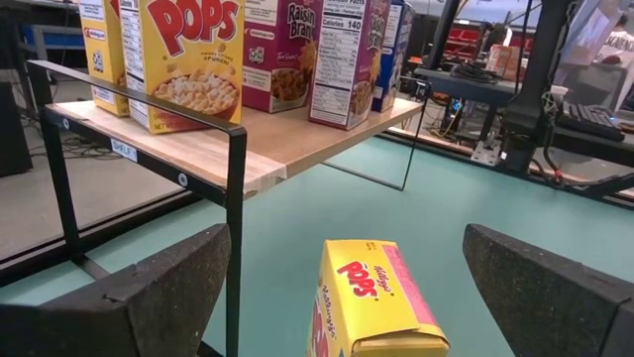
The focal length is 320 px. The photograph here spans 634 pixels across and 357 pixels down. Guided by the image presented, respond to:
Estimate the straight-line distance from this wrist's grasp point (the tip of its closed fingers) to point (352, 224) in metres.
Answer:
0.33

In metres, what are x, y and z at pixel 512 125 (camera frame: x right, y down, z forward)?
(0.378, -0.112, 0.624)

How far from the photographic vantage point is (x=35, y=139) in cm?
277.9

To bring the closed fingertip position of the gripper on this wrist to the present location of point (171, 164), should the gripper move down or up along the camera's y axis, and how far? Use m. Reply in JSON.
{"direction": "up", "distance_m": 0.030}

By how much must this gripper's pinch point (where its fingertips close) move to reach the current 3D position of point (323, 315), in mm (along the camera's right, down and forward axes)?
(-8, 49, 55)

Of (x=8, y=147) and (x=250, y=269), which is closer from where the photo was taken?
(x=250, y=269)

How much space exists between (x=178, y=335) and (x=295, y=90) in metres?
0.29

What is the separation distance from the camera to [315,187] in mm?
521

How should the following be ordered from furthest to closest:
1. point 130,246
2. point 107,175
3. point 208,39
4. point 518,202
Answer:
point 107,175, point 518,202, point 130,246, point 208,39

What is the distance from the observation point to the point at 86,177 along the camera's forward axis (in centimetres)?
227.9

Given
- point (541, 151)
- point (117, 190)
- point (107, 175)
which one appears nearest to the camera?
point (541, 151)

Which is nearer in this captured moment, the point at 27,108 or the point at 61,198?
the point at 61,198

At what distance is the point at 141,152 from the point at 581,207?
2.353 ft

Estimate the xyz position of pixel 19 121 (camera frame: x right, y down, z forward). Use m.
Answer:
(-2.079, -0.423, 2.198)

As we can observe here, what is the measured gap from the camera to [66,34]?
3167 mm

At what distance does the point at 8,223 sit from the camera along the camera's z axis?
173.0 cm

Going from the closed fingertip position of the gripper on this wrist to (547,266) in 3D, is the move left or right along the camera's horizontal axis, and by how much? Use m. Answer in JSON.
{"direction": "right", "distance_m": 0.042}

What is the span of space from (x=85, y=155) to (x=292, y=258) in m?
3.03

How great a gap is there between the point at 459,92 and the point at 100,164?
262.4 cm

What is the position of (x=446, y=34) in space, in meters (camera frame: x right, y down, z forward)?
(0.459, -0.538, 1.157)

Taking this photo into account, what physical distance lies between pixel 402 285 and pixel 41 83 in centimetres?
29.6

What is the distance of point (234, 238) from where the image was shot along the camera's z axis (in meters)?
0.18

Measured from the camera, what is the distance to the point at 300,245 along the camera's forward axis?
1.245 feet

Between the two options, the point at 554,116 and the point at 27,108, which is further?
the point at 27,108

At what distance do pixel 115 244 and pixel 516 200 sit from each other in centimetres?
62.4

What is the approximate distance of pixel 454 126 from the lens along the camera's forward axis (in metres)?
3.54

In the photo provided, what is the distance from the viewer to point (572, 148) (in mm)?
655
